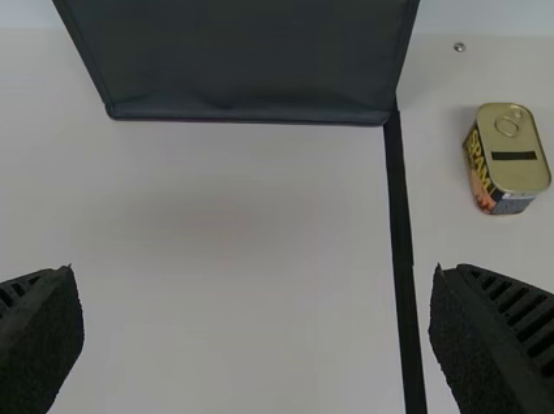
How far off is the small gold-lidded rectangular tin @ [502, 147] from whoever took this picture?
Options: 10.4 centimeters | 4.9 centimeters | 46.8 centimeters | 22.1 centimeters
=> 46.8 centimeters
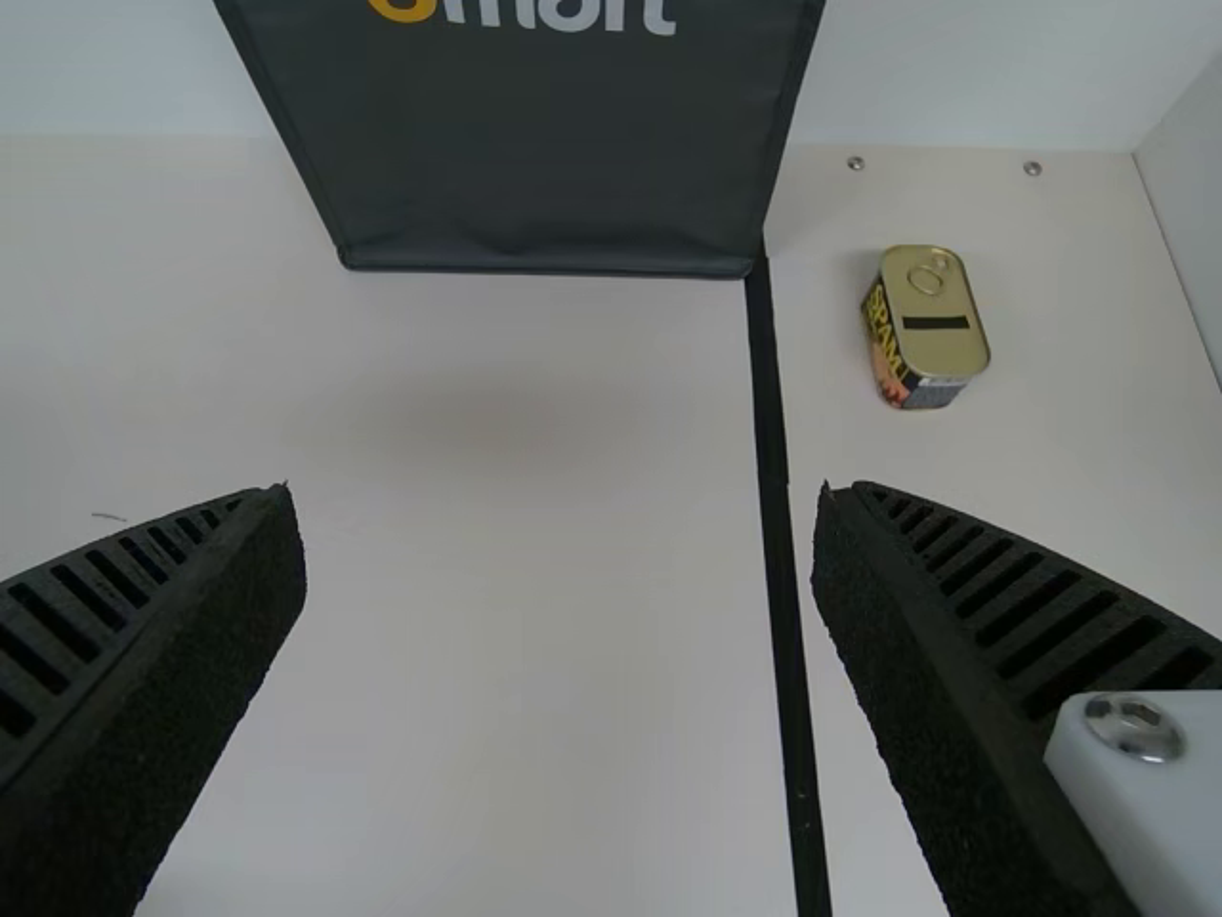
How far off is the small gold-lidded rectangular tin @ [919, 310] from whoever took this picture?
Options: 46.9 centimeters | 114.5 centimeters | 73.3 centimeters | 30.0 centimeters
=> 46.9 centimeters
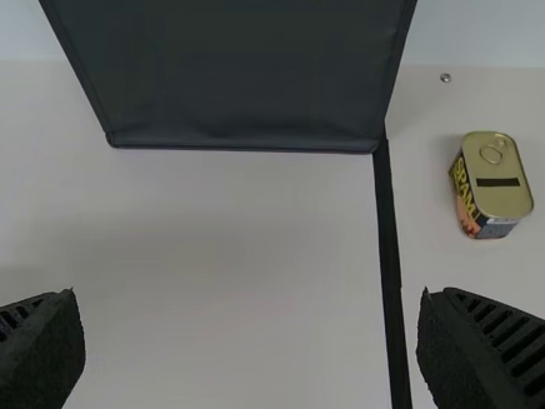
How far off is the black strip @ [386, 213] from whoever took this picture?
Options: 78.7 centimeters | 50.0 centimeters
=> 50.0 centimeters
